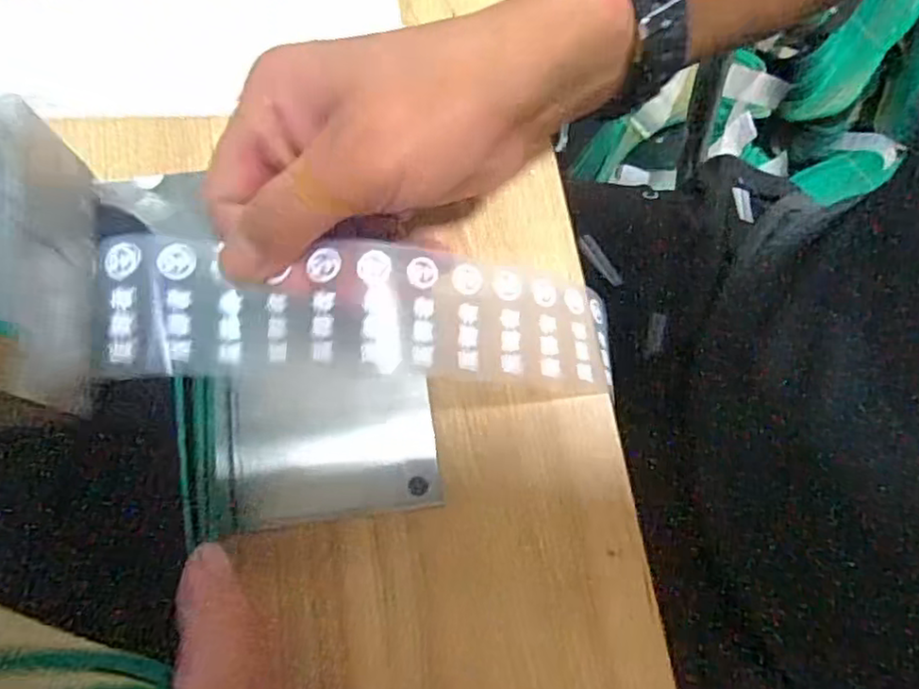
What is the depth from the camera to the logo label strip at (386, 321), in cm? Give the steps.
Opposite edges: (97, 304), (606, 318)
Real size across the view ≈ 17.4 cm
Size in pixels = sqrt((606 - 97)^2 + (318 - 304)^2) = 509 px
Focal length ≈ 660 px
Distance = focal length * real size / size in pixels = 660 * 17.4 / 509 = 22.6 cm
